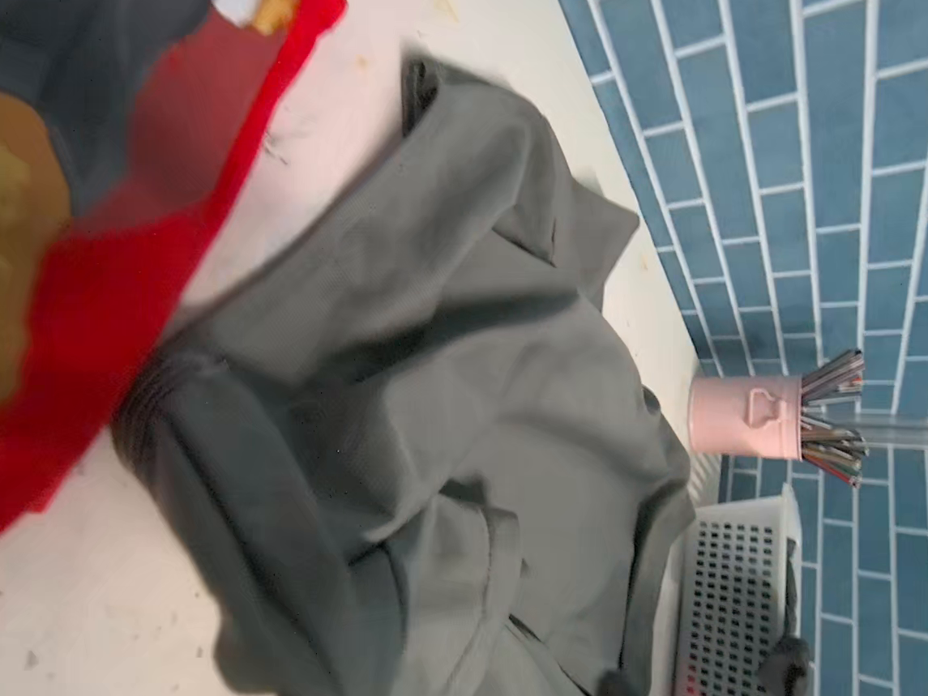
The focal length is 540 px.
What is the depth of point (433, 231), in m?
0.237
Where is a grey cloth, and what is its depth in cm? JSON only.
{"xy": [361, 391], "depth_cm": 19.5}
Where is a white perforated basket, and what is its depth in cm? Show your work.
Location: (745, 536)
Endpoints: (678, 628), (783, 631)
Size in the image = √((783 − 678)² + (631 − 628)²) = 105 px
Physical size ≈ 10.7 cm
Distance from the camera = focal length × physical size ÷ size in the image = 540 × 10.7 ÷ 105 = 55.0 cm
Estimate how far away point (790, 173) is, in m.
0.483
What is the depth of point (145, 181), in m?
0.114
